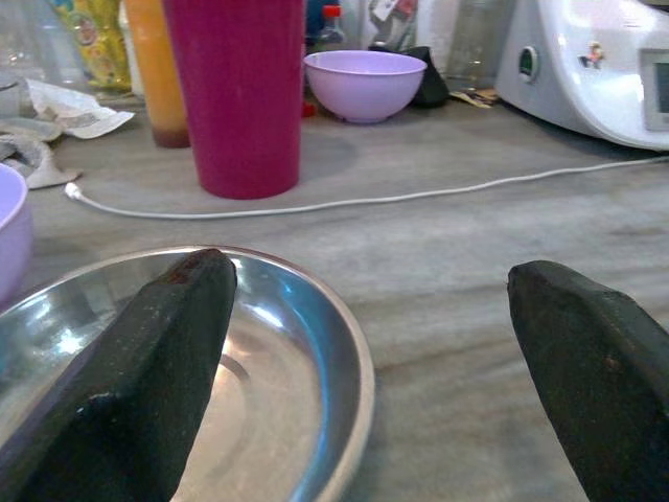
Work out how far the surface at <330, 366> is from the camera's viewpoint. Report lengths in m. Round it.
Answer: 0.17 metres
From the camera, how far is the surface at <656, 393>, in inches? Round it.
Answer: 2 inches
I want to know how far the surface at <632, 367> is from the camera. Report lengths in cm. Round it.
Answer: 6 centimetres
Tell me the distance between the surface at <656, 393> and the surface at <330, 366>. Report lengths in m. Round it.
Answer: 0.12 metres
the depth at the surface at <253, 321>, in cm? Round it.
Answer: 19 centimetres
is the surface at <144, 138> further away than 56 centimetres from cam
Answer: no
